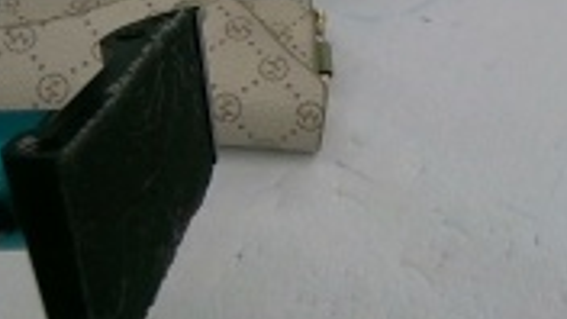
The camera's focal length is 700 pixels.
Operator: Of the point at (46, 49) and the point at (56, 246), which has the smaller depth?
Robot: the point at (56, 246)
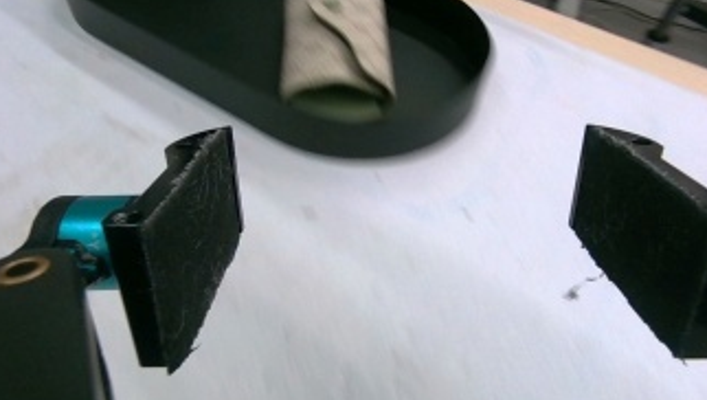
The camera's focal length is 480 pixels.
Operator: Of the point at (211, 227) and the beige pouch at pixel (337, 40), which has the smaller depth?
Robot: the point at (211, 227)
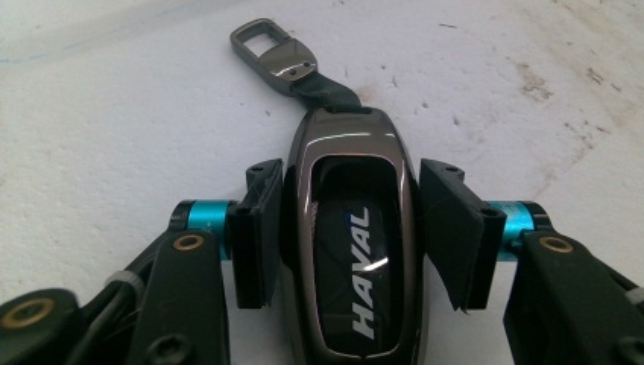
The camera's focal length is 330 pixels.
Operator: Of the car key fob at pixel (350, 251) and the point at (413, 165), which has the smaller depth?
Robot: the car key fob at pixel (350, 251)
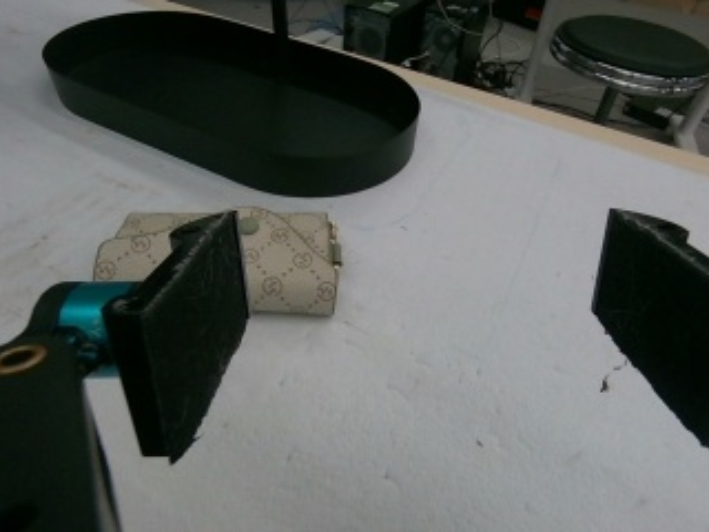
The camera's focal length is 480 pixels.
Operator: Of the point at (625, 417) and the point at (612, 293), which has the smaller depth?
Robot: the point at (612, 293)
